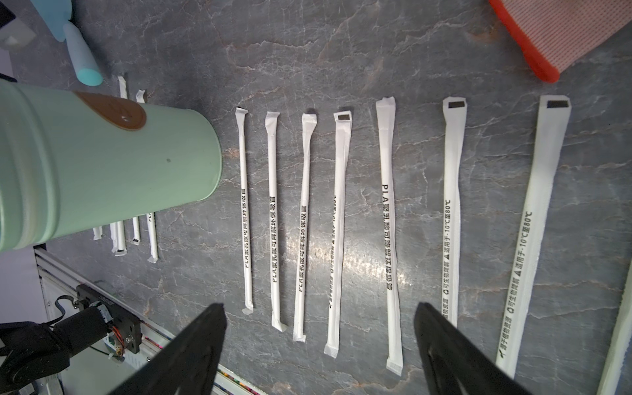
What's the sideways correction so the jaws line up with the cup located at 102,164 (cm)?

15.7 cm left

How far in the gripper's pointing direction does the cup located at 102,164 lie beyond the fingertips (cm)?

8.8 cm

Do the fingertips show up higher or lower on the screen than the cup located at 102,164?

lower

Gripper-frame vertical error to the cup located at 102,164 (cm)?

3.3 cm up

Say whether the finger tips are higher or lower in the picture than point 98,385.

higher

